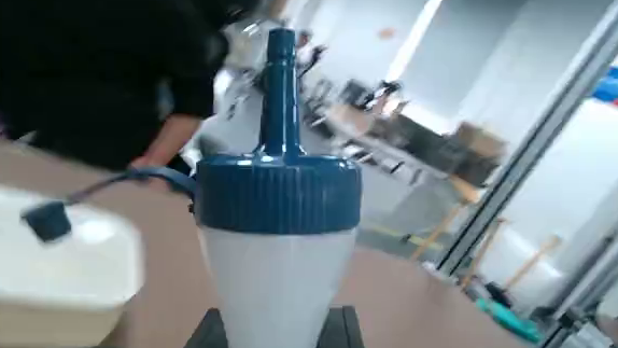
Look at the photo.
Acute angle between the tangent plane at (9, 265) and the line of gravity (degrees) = 90
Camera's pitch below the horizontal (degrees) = 14
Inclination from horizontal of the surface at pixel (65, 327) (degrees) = 83
